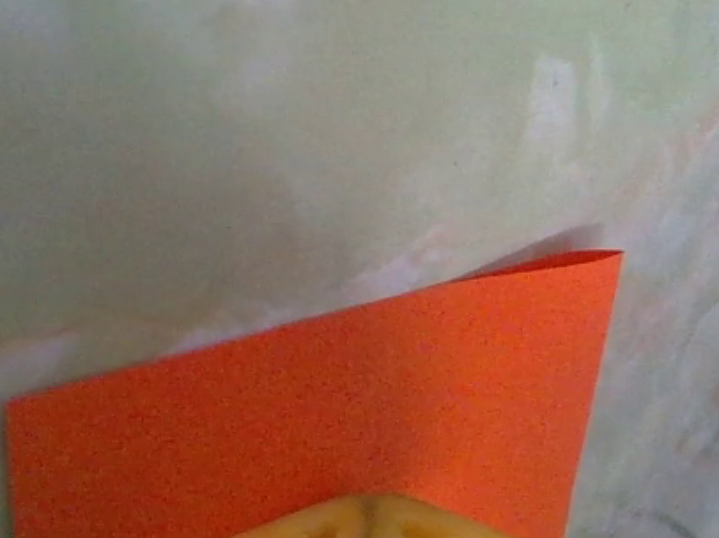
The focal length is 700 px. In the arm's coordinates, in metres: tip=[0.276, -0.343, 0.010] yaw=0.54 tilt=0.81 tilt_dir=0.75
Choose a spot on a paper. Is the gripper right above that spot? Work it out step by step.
Paper: pixel (326, 400)
Where the gripper would land: (367, 485)
Offset right in the image: about -0.010 m
Offset up in the image: about 0.019 m
Image right, in the arm's axes = (cos(yaw), sin(yaw)) = (cos(0.54), sin(0.54)) = (0.858, 0.514)
Image up, in the arm's axes = (-sin(yaw), cos(yaw)) = (-0.514, 0.858)
Move = offset right * image right + offset up * image up = -0.010 * (0.858, 0.514) + 0.019 * (-0.514, 0.858) = (-0.018, 0.011) m
Goal = tip + move = (0.276, -0.343) + (-0.018, 0.011) = (0.258, -0.332) m
Length of the move = sqrt((-0.018)^2 + 0.011^2) = 0.021 m
Lined up (within 0.02 m)? 0.021 >= 0.02, so no
